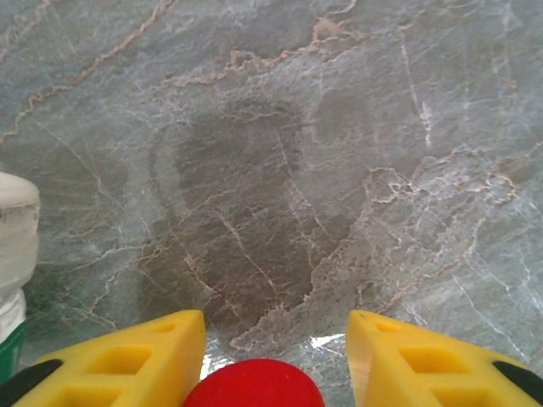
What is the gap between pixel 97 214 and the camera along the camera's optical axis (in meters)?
0.089

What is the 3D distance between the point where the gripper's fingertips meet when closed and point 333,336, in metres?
0.020

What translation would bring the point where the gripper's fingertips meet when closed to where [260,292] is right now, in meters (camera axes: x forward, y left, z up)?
(0.003, 0.004, 0.009)

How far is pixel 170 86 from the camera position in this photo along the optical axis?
0.279 ft

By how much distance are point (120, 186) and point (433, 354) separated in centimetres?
8.6

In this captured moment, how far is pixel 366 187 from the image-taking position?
3.69 inches

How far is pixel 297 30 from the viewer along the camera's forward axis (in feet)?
0.279

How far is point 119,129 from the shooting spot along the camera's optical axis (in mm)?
86

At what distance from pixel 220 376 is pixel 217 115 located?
6.4 centimetres

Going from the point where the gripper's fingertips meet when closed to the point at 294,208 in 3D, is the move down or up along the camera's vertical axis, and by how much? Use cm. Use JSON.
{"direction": "up", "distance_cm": 3.3}

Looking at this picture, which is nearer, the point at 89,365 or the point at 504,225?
the point at 89,365

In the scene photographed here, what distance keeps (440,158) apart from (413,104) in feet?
0.057

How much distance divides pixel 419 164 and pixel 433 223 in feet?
0.060

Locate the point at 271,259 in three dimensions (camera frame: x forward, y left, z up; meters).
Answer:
(0.095, 0.001, -0.017)

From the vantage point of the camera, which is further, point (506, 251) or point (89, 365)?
point (506, 251)

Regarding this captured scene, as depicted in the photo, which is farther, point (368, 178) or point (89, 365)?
point (368, 178)

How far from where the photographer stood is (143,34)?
0.270 ft

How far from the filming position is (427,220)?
97 millimetres

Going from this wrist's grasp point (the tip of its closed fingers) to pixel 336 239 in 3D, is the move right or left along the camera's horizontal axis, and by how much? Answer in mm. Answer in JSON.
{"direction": "right", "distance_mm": 17}

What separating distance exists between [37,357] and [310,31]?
0.118m

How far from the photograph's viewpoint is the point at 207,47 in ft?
0.276

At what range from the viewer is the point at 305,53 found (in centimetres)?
8.6

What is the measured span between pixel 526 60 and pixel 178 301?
0.119 meters

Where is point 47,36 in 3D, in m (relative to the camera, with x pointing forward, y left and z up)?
(0.081, 0.056, 0.040)

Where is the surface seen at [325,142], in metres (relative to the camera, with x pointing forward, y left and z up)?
(0.091, -0.014, 0.016)
